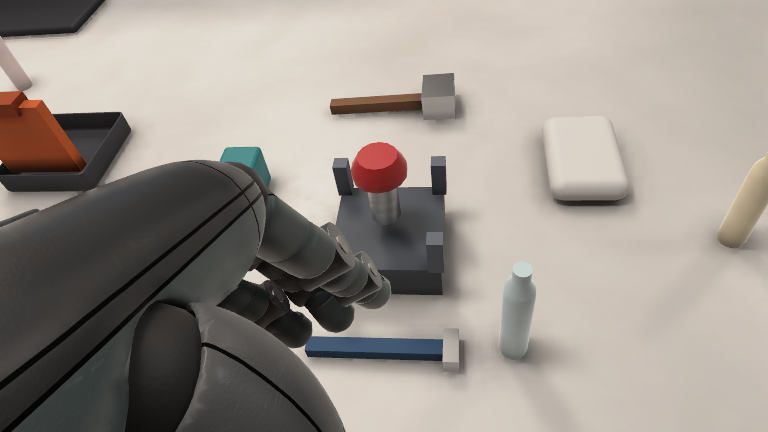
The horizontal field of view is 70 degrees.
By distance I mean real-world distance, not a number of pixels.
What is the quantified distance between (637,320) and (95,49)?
1.04 m

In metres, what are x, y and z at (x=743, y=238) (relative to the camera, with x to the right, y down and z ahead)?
(0.377, 0.024, 0.572)

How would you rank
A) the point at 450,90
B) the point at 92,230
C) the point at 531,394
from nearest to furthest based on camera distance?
1. the point at 92,230
2. the point at 531,394
3. the point at 450,90

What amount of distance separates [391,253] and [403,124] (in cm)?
27.6

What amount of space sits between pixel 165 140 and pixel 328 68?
28.6 cm

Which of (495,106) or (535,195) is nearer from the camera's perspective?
(535,195)

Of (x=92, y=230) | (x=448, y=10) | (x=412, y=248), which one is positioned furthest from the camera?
(x=448, y=10)

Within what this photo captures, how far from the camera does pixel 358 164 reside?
0.52m

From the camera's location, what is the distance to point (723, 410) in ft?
1.56

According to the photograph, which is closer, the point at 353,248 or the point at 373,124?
the point at 353,248

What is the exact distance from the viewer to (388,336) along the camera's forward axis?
56.1cm

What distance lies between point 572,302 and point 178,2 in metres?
1.01

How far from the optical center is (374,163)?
51.9cm

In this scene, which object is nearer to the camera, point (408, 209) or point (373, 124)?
point (408, 209)

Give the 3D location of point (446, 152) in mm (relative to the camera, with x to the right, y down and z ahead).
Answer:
(85, -86, 739)

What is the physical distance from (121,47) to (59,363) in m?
1.13

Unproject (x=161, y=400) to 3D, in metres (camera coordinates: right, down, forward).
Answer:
(-0.032, 0.027, 0.079)

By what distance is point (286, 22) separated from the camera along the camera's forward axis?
3.398 feet

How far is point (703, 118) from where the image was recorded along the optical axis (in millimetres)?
728

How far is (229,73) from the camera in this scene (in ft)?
3.07

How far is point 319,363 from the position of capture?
549 millimetres

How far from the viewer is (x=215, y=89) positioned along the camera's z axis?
90.8 centimetres

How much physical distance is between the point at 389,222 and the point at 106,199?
48.3cm
